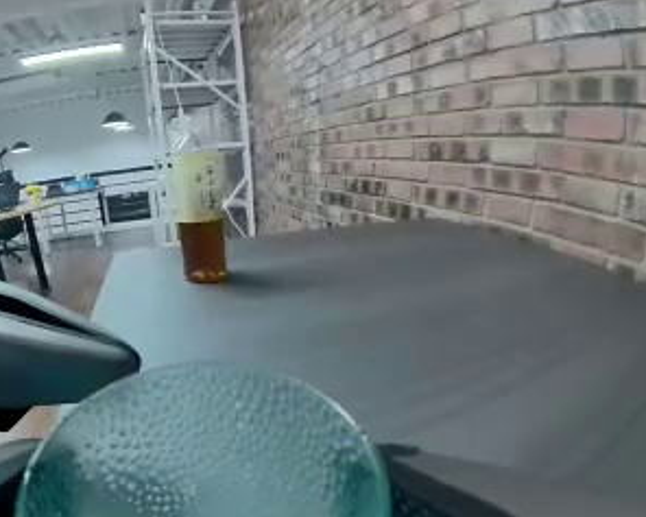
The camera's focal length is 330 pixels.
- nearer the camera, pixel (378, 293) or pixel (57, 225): Pixel (378, 293)
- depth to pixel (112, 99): 3.83 metres
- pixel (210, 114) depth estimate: 2.73 metres
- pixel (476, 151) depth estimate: 0.78 metres
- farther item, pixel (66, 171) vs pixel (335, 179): Pixel (66, 171)
